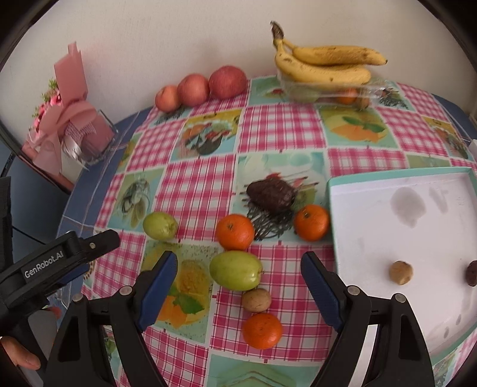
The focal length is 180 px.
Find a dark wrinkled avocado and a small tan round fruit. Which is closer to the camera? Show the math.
Dark wrinkled avocado: at (274, 195), depth ≈ 17.5 cm
Small tan round fruit: at (255, 300), depth ≈ 14.3 cm
Compare the depths: 14.3 < 17.5
Closer: small tan round fruit
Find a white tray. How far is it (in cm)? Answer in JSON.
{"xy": [378, 230], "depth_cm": 15.0}
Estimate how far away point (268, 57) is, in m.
0.30
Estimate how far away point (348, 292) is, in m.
0.07
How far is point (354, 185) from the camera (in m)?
0.17
